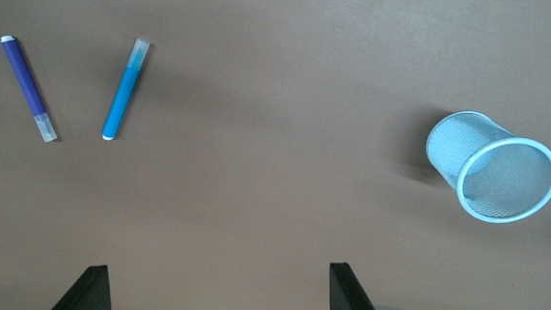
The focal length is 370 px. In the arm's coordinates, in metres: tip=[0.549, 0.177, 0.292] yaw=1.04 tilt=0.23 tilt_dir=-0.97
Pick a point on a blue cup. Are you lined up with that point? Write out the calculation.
Blue cup: pixel (498, 171)
Going straight down, the gripper lands at: (257, 104)
Gap right in the picture ≈ 0.272 m
Gap up in the picture ≈ -0.066 m
Picture right, in the arm's axes = (cos(yaw), sin(yaw)) = (cos(1.04), sin(1.04)) = (0.506, 0.862)
Picture up, in the arm's axes = (-sin(yaw), cos(yaw)) = (-0.862, 0.506)
Move = gap right * picture right + gap up * picture up = 0.272 * (0.506, 0.862) + (-0.066) * (-0.862, 0.506) = (0.195, 0.201) m
Goal = tip + move = (0.549, 0.177) + (0.195, 0.201) = (0.744, 0.378) m
Length of the move = sqrt(0.195^2 + 0.201^2) = 0.280 m
Lined up (within 0.02 m)? 0.280 >= 0.02, so no
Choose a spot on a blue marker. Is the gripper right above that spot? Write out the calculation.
Blue marker: pixel (12, 47)
Going straight down, the gripper lands at: (257, 104)
Gap right in the picture ≈ -0.284 m
Gap up in the picture ≈ 0.070 m
Picture right, in the arm's axes = (cos(yaw), sin(yaw)) = (cos(1.04), sin(1.04)) = (0.506, 0.862)
Picture up, in the arm's axes = (-sin(yaw), cos(yaw)) = (-0.862, 0.506)
Move = gap right * picture right + gap up * picture up = -0.284 * (0.506, 0.862) + 0.070 * (-0.862, 0.506) = (-0.204, -0.209) m
Goal = tip + move = (0.549, 0.177) + (-0.204, -0.209) = (0.345, -0.032) m
Length of the move = sqrt((-0.204)^2 + (-0.209)^2) = 0.292 m
Lined up (within 0.02 m)? 0.292 >= 0.02, so no
